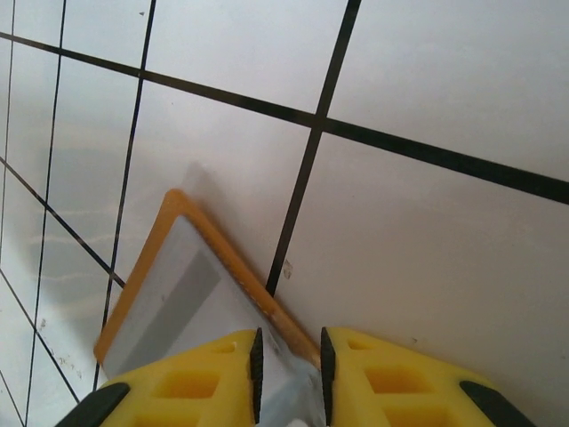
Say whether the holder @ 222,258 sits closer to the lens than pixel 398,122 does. No.
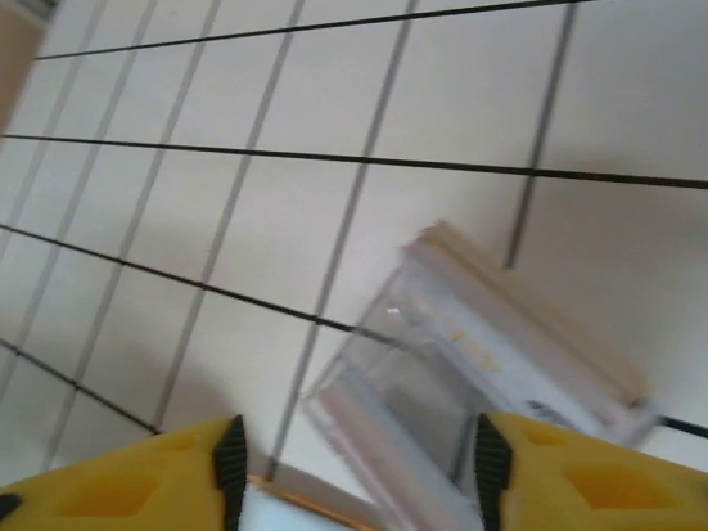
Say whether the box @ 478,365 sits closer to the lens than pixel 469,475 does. Yes.
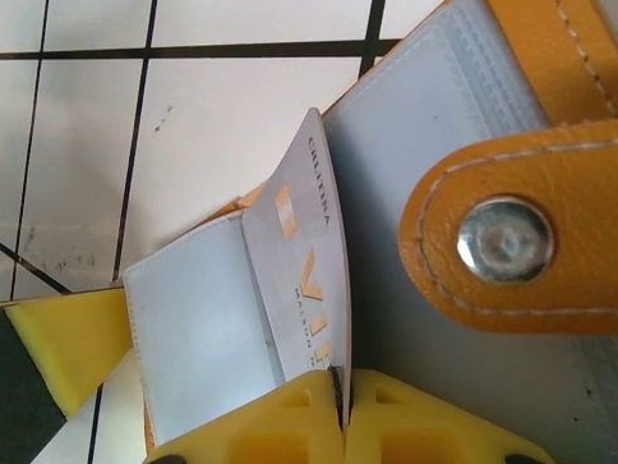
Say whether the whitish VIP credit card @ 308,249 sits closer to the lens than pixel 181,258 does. Yes.
